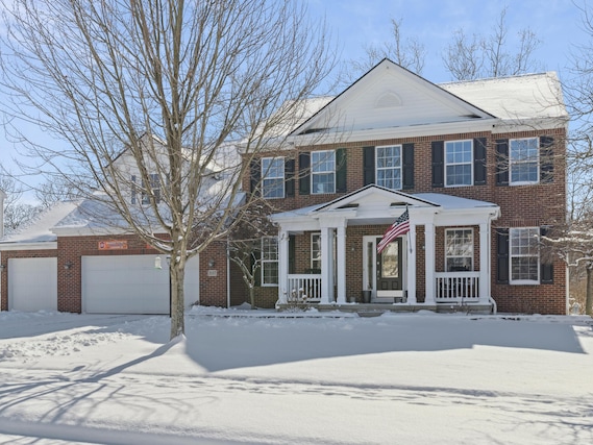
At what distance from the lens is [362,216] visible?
1659 cm

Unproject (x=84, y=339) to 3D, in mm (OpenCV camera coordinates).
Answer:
(-4343, 2397, 11856)

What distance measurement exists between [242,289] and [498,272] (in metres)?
8.41

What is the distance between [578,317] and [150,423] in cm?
1240

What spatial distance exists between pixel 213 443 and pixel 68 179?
22.6ft

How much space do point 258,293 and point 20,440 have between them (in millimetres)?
13457

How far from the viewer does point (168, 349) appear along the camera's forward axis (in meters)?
10.3

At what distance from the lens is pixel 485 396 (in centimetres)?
685

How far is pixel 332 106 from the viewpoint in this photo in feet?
60.3

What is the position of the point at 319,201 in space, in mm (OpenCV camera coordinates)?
(744, -676, 18684)

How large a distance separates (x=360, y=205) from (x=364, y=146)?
2453 millimetres

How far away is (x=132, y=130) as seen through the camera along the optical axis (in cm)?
1009

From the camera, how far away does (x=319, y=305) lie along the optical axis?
17013mm

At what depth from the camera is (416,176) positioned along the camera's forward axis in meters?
17.7

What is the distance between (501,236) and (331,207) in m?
5.05

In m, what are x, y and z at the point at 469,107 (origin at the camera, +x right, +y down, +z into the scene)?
(5.09, -3.37, 16.93)

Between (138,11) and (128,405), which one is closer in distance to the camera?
(128,405)

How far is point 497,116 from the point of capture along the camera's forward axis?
1710 cm

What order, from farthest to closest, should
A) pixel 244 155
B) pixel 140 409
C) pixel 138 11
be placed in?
pixel 244 155, pixel 138 11, pixel 140 409

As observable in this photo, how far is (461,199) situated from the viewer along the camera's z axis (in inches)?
656

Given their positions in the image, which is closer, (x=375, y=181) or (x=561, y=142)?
(x=561, y=142)

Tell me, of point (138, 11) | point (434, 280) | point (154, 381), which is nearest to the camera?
point (154, 381)

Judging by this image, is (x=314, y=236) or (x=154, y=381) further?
(x=314, y=236)
